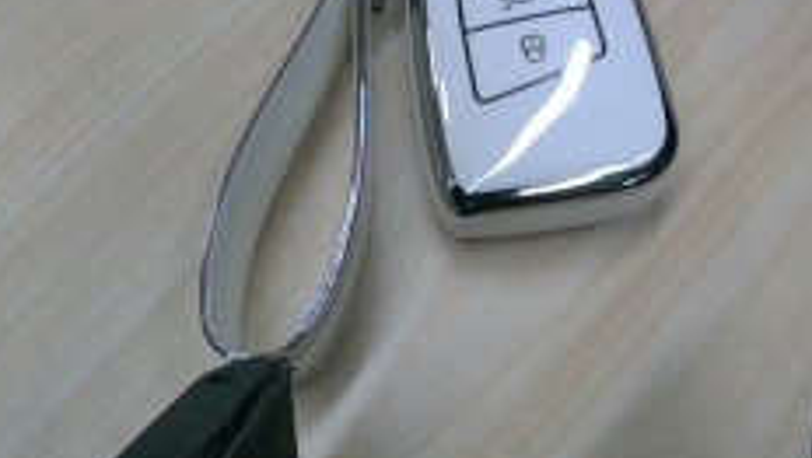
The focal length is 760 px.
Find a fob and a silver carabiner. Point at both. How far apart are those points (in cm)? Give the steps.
Fob: pixel (540, 89), depth ≈ 12.1 cm
Silver carabiner: pixel (351, 1), depth ≈ 13.2 cm
Gap across the image ≈ 3.8 cm
Depth gap = 13.2 − 12.1 = 1.1 cm
Total distance = √(gap across the image² + depth gap²) = √(3.8² + 1.1²) = 4.0 cm
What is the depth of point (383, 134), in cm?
13.5
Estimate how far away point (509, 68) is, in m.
0.122
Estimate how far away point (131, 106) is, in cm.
13.4
